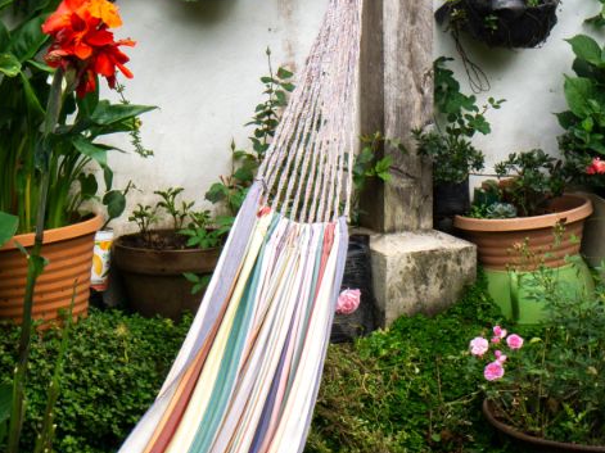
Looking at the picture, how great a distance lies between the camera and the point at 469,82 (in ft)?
12.8

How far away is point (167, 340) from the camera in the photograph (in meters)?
3.01

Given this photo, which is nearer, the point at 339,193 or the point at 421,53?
the point at 339,193

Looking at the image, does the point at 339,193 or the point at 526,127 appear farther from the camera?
the point at 526,127

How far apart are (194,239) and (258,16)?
0.68m

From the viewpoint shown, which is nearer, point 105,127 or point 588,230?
point 105,127

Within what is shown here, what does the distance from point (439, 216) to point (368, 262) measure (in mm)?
326

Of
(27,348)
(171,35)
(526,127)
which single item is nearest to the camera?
(27,348)

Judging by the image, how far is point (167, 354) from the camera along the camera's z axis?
2934mm

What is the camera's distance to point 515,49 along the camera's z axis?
3913 millimetres

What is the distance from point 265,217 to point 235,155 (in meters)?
0.81

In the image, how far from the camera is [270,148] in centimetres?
277

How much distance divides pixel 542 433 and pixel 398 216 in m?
0.86

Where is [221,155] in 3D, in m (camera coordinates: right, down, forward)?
(-0.21, -0.19, 3.52)

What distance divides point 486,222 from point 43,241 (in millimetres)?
1337

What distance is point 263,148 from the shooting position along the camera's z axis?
346 centimetres

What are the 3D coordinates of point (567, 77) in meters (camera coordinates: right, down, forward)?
(0.76, -0.43, 3.92)

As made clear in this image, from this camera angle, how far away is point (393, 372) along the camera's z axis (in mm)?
3243

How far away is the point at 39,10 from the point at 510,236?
1.45m

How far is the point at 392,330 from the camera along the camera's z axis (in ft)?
11.4

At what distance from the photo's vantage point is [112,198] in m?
3.10

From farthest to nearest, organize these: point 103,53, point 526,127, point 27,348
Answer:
point 526,127, point 27,348, point 103,53

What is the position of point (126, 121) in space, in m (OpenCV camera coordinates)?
(-0.39, -0.23, 2.93)
